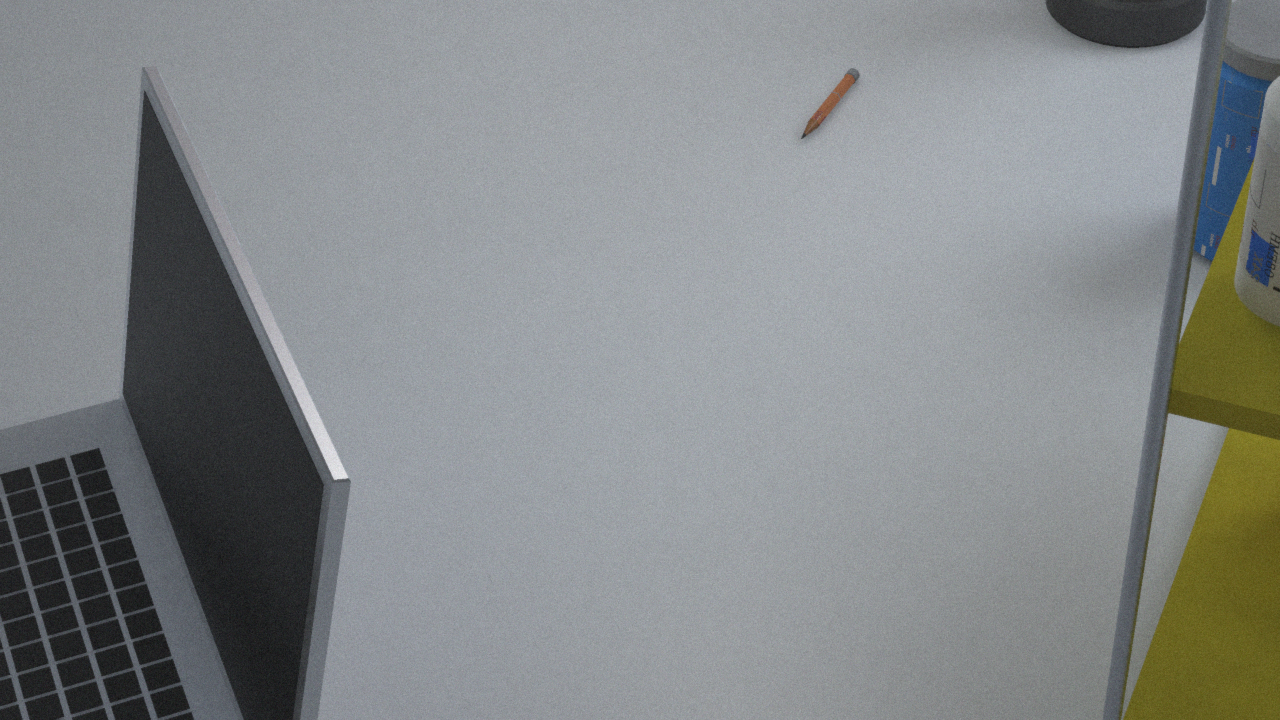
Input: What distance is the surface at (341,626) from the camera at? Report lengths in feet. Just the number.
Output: 4.0
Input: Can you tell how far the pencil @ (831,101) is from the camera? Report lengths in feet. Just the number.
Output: 5.1
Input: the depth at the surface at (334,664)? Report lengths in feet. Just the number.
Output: 3.9
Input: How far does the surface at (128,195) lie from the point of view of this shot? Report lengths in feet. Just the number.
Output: 4.9
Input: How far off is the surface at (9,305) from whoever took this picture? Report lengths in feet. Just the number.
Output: 4.7
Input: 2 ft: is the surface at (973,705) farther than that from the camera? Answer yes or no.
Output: yes
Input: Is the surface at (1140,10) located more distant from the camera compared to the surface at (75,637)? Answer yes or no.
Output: yes
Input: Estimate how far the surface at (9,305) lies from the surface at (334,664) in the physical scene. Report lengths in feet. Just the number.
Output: 1.2
